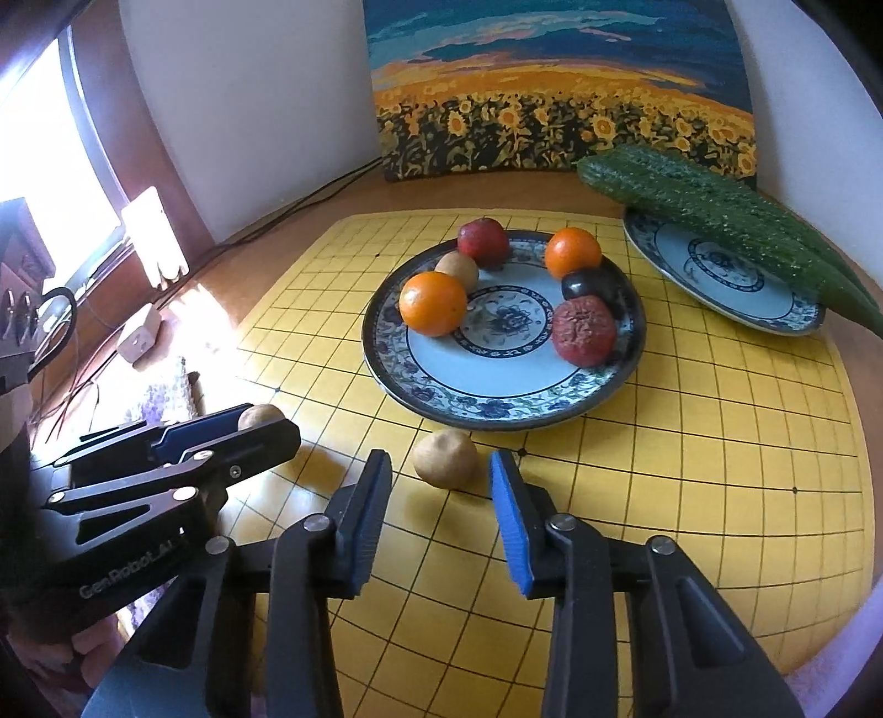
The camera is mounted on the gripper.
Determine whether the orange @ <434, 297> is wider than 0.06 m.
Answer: no
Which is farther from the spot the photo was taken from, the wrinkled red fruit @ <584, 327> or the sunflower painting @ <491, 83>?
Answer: the sunflower painting
